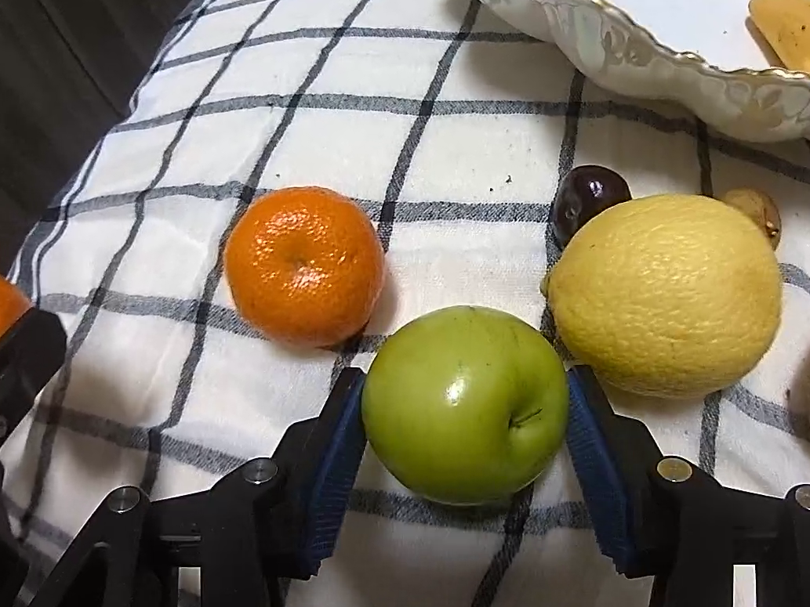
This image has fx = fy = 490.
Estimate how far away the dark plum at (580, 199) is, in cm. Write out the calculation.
Real size ~ 2.6 cm
Endpoints: (552, 221), (616, 172)
Size in the image = sqrt((616 - 552)**2 + (221 - 172)**2) = 81 px
Distance from the camera = focal length * real size / size in the image = 490 * 2.6 / 81 = 15.7 cm
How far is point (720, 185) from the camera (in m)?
0.169
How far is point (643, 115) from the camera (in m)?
0.188
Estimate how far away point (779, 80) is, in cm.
10.6
